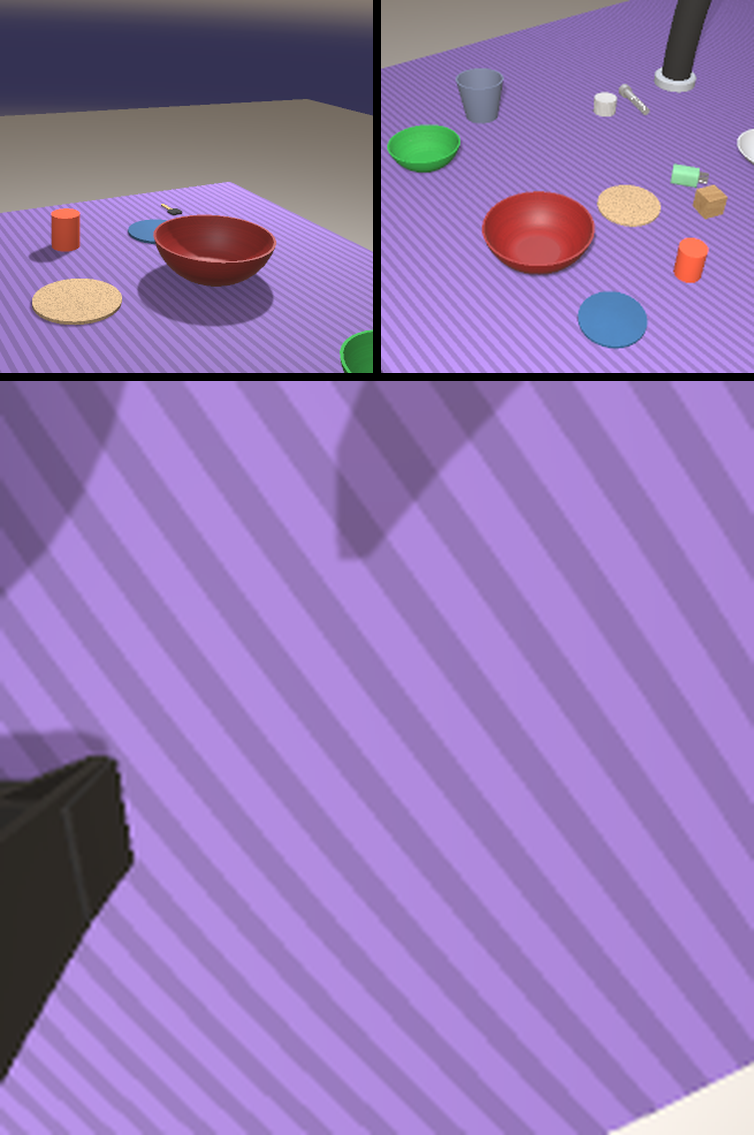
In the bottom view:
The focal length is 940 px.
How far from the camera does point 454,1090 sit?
0.653ft

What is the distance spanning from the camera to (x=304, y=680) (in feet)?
0.542

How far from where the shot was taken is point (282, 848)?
0.590 ft

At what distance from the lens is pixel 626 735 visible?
6.32 inches

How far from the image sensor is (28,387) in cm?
15.2

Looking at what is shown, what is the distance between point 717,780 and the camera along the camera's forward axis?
161 millimetres

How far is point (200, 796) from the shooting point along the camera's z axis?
178mm
